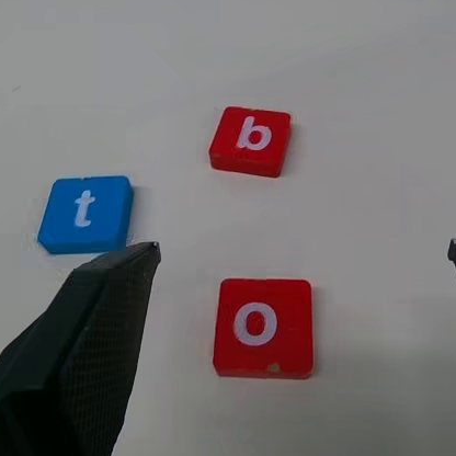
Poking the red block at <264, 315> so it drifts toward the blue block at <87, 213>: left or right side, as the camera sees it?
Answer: Right.
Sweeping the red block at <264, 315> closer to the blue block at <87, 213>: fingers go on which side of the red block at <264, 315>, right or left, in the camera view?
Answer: Right.
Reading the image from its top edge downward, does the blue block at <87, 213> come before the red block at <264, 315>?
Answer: Yes.
